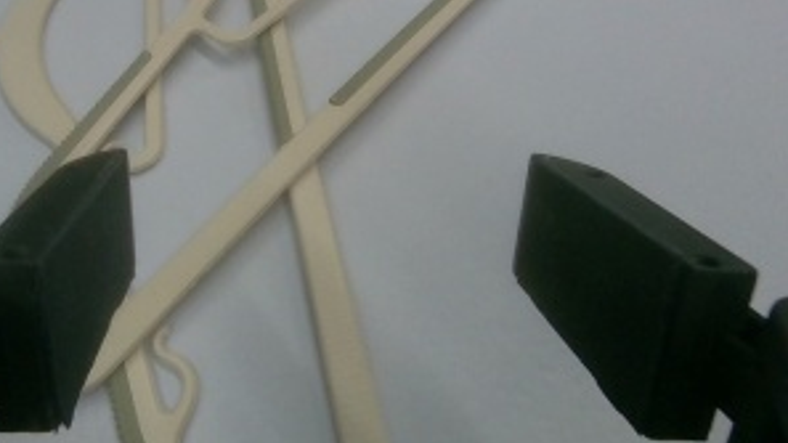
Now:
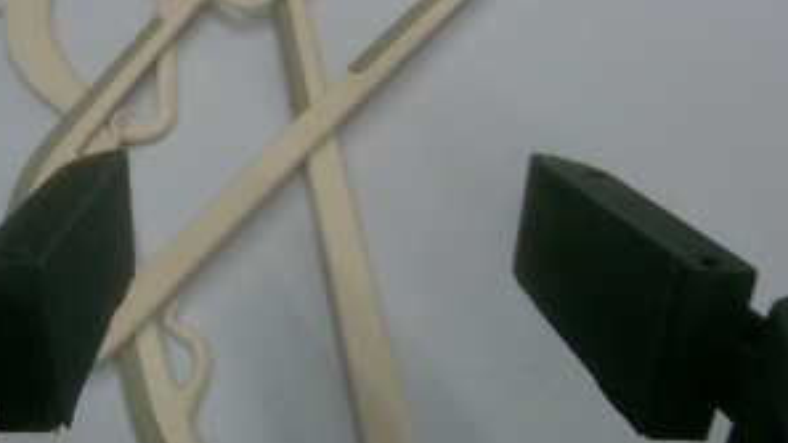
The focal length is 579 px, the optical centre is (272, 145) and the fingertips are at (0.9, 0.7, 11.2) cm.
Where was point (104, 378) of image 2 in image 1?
[95, 404]
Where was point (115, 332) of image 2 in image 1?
[108, 352]
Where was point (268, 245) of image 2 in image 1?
[253, 273]
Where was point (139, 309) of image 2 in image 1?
[129, 334]
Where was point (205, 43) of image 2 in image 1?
[192, 77]
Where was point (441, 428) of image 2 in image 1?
out of view
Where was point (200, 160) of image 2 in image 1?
[187, 190]
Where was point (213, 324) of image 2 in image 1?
[201, 350]
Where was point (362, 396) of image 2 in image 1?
[344, 419]
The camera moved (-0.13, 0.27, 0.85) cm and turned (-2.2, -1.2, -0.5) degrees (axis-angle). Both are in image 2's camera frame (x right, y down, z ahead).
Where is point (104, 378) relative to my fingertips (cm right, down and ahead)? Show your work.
Match in image 1: (95, 404)
Lens distortion: small
Without the rotation = (95, 404) rotated by (2.2, 1.2, 0.5) degrees = (109, 375)
Parallax in x = 109 - 104 = 5 px, too small to triangulate
Depth ≈ 16.3 cm
Right of the camera = (x - centre x) · depth / focal length = (104 - 272) · 16.3 / 579 = -4.7 cm
Down from the camera = (y - centre y) · depth / focal length = (378 - 145) · 16.3 / 579 = 6.6 cm
Offset = (right, down, depth) - fingertips = (-4.7, 6.6, 16.3) - (0.9, 0.7, 11.2) = (-5.6, 5.9, 5.1) cm
If I closed now, would that point be between the fingertips? no
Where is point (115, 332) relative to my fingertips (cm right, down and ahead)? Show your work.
Match in image 1: (108, 352)
Lens distortion: small
Without the rotation = (108, 352) rotated by (2.2, 1.2, 0.5) degrees = (121, 325)
Parallax in y = 325 - 332 = -7 px, too small to triangulate
Depth ≈ 16.3 cm
Right of the camera = (x - centre x) · depth / focal length = (115 - 272) · 16.3 / 579 = -4.4 cm
Down from the camera = (y - centre y) · depth / focal length = (332 - 145) · 16.3 / 579 = 5.3 cm
Offset = (right, down, depth) - fingertips = (-4.4, 5.3, 16.3) - (0.9, 0.7, 11.2) = (-5.3, 4.6, 5.1) cm
If I closed now, would that point be between the fingertips? no
